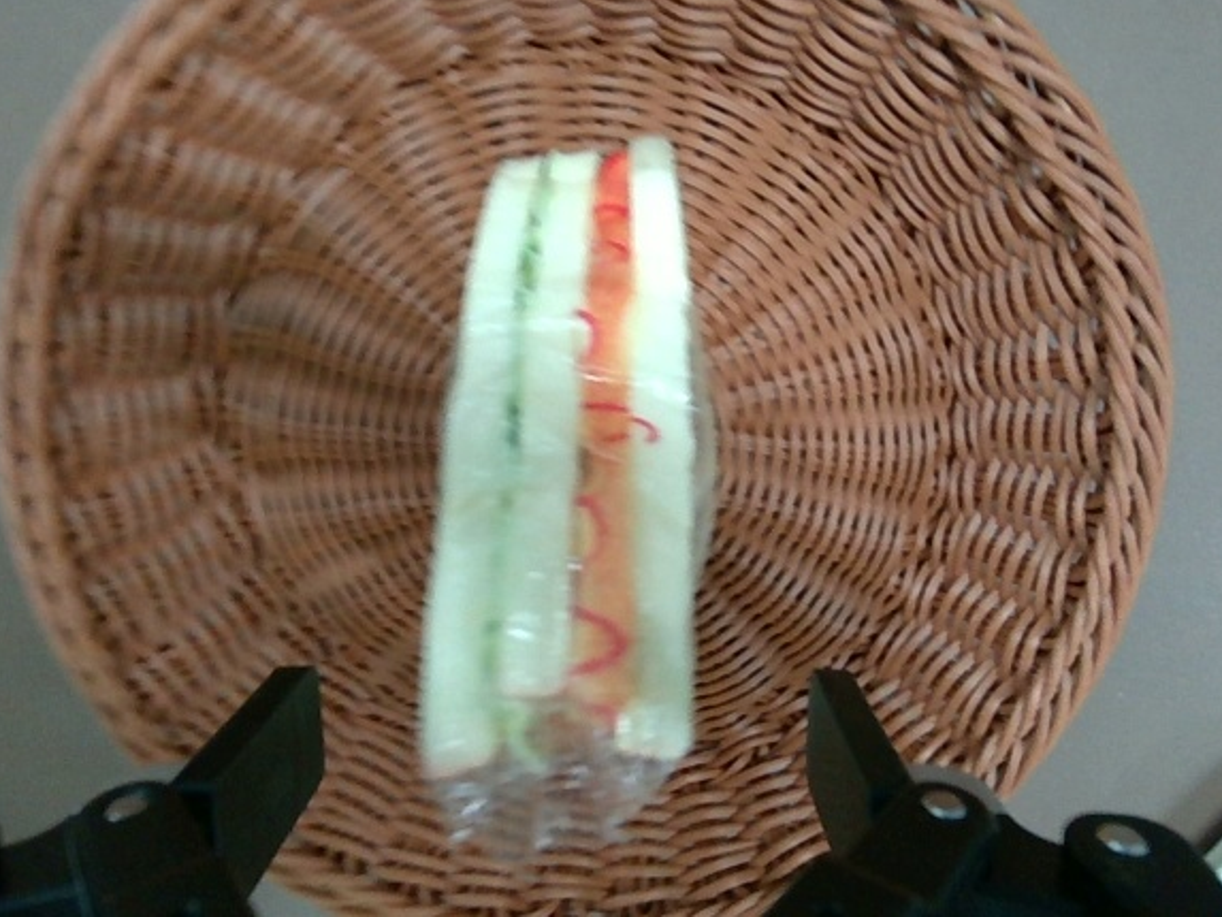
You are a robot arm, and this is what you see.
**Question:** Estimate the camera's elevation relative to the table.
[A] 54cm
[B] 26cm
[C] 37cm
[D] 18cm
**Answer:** [B]

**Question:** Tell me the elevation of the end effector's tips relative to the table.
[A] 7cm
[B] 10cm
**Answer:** [B]

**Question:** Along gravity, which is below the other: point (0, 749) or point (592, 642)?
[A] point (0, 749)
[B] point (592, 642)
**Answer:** [A]

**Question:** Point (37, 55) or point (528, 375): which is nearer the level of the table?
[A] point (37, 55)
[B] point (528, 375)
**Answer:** [A]

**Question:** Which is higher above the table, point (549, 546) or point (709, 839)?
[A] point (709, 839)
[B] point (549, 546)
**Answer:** [B]

